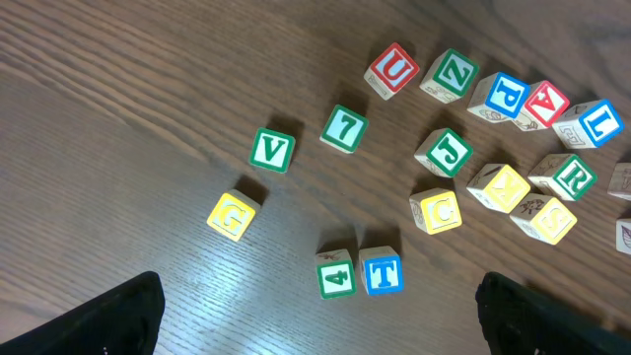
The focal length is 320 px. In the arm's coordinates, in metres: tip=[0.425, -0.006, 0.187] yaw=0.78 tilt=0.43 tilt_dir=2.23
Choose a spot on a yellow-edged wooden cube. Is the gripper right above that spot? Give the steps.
Yellow-edged wooden cube: pixel (498, 186)
Spot straight below the gripper: (304, 208)
Offset right in the picture: about 0.159 m
Offset up in the picture: about 0.023 m
Picture right, in the arm's axes = (cos(yaw), sin(yaw)) = (cos(0.78), sin(0.78)) = (0.711, 0.703)
Picture up, in the arm's axes = (-sin(yaw), cos(yaw)) = (-0.703, 0.711)
Move = offset right * picture right + offset up * picture up = 0.159 * (0.711, 0.703) + 0.023 * (-0.703, 0.711) = (0.097, 0.128) m
Target = tip + move = (0.425, -0.006) + (0.097, 0.128) = (0.522, 0.122) m
Length of the move = sqrt(0.097^2 + 0.128^2) = 0.161 m
Lined up (within 0.02 m)? 0.161 >= 0.02, so no
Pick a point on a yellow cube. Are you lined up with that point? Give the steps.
Yellow cube: pixel (235, 210)
Spot straight below the gripper: (304, 208)
Offset right in the picture: about -0.056 m
Offset up in the picture: about 0.002 m
Picture right, in the arm's axes = (cos(yaw), sin(yaw)) = (cos(0.78), sin(0.78)) = (0.711, 0.703)
Picture up, in the arm's axes = (-sin(yaw), cos(yaw)) = (-0.703, 0.711)
Move = offset right * picture right + offset up * picture up = -0.056 * (0.711, 0.703) + 0.002 * (-0.703, 0.711) = (-0.041, -0.038) m
Target = tip + move = (0.425, -0.006) + (-0.041, -0.038) = (0.384, -0.044) m
Length of the move = sqrt((-0.041)^2 + (-0.038)^2) = 0.056 m
Lined up (within 0.02 m)? 0.056 >= 0.02, so no
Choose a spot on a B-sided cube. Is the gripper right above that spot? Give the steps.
B-sided cube: pixel (444, 153)
Spot straight below the gripper: (304, 208)
Offset right in the picture: about 0.113 m
Offset up in the picture: about 0.050 m
Picture right, in the arm's axes = (cos(yaw), sin(yaw)) = (cos(0.78), sin(0.78)) = (0.711, 0.703)
Picture up, in the arm's axes = (-sin(yaw), cos(yaw)) = (-0.703, 0.711)
Move = offset right * picture right + offset up * picture up = 0.113 * (0.711, 0.703) + 0.050 * (-0.703, 0.711) = (0.045, 0.115) m
Target = tip + move = (0.425, -0.006) + (0.045, 0.115) = (0.470, 0.109) m
Length of the move = sqrt(0.045^2 + 0.115^2) = 0.123 m
Lined up (within 0.02 m)? 0.123 >= 0.02, so no
